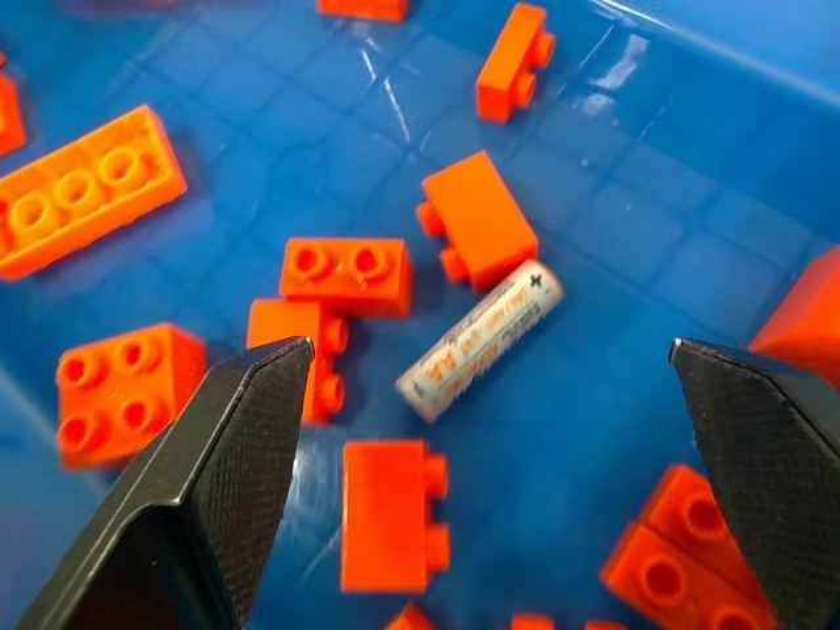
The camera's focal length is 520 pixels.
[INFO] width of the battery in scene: 1.3 centimeters
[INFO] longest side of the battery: 4.9 centimeters
